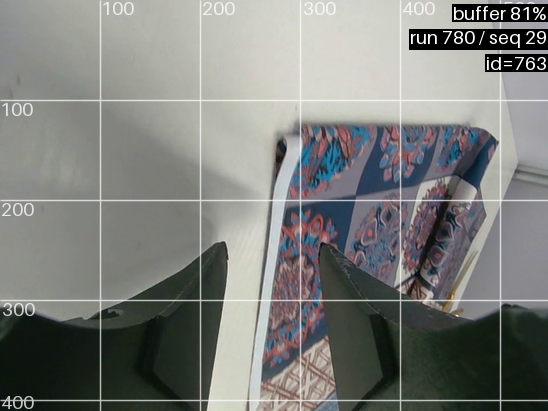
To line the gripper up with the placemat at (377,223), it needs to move 8.3cm to the right.
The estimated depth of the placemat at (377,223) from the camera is 27.1cm.
